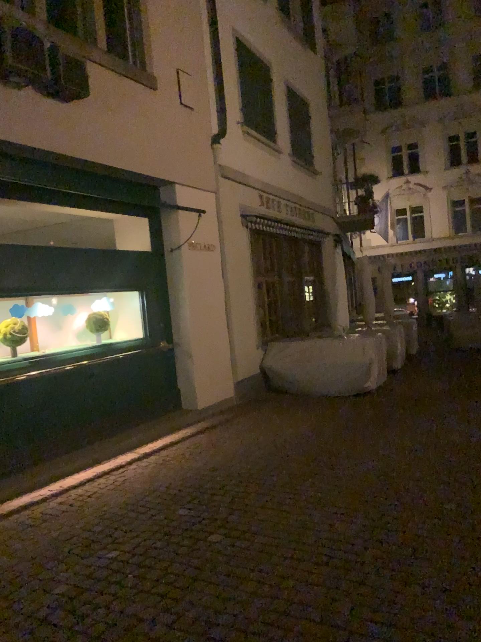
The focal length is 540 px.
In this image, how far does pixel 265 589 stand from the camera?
9.64 feet

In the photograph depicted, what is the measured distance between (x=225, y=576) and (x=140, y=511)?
48.7 inches

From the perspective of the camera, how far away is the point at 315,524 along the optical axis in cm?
374

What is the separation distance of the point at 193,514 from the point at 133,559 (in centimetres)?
73

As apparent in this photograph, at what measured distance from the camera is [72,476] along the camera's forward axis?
4906 mm

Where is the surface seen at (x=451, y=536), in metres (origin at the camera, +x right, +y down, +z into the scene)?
(1.37, 1.45, 3.48)

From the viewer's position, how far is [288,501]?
4.18m

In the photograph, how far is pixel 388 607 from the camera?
2.73 m

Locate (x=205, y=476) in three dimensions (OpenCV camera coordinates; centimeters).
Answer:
(-31, 147, 485)

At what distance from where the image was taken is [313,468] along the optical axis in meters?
4.95

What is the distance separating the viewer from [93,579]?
3.16m

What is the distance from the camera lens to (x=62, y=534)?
379 cm

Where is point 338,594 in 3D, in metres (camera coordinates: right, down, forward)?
(0.53, 1.49, 2.86)

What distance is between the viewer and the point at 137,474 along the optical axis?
4.97 m
